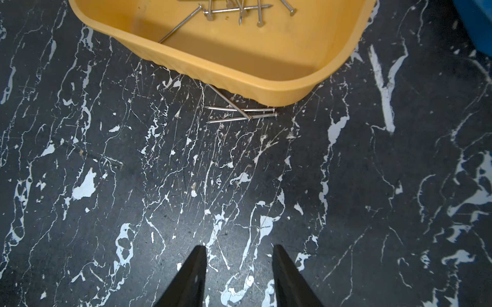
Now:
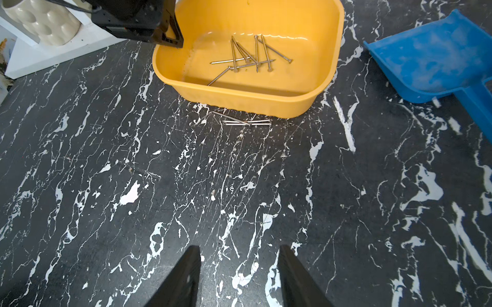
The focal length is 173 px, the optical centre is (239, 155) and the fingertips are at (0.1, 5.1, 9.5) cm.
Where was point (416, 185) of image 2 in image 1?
[475, 182]
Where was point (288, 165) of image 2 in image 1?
[297, 150]
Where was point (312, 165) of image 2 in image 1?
[330, 151]
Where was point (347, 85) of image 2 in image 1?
[392, 26]
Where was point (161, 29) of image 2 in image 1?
out of view
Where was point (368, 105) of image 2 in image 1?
[421, 60]
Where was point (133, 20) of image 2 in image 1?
out of view
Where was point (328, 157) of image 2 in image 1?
[353, 140]
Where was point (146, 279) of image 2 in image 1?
[115, 290]
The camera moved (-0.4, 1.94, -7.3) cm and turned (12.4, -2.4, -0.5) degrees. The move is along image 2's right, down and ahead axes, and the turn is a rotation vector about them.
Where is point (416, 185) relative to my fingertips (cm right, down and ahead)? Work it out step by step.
In image 1: (475, 182)
Lens distortion: small
With the camera's turn undone = (475, 182) rotated by (-12.4, 2.4, 0.5) degrees = (513, 228)
Parallax in x = 513 - 416 = 97 px
Pixels from centre = 513 - 239 = 274 px
Depth = (focal length × move right - pixels from centre × move ahead) / parallax = (173 × (-0.4) - 274 × (-7.3)) / 97 = (-69.2 - (-2000.2)) / 97 = 1931 / 97 = 19.9 cm
Right of the camera ≈ 20.5 cm
Down from the camera ≈ 3.3 cm
Offset = (right, down, depth) - fingertips = (20.5, 3.3, 19.9) - (0.1, 5.1, 9.5) = (20.4, -1.8, 10.4) cm
Would the fingertips close on that exact spot? no
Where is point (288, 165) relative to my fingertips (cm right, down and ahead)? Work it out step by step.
In image 1: (297, 150)
Lens distortion: small
With the camera's turn undone = (297, 150) rotated by (-12.4, 2.4, 0.5) degrees = (306, 189)
Parallax in y = 189 - 165 = 24 px
Pixels from centre = 189 - 155 = 34 px
Depth = (focal length × move down - pixels from centre × move ahead) / parallax = (173 × 1.94 - 34 × (-7.3)) / 24 = (335.62 - (-248.2)) / 24 = 583.82 / 24 = 24.3 cm
Right of the camera ≈ 7.0 cm
Down from the camera ≈ 1.3 cm
Offset = (right, down, depth) - fingertips = (7.0, 1.3, 24.3) - (0.1, 5.1, 9.5) = (6.9, -3.8, 14.8) cm
Would the fingertips close on that exact spot? no
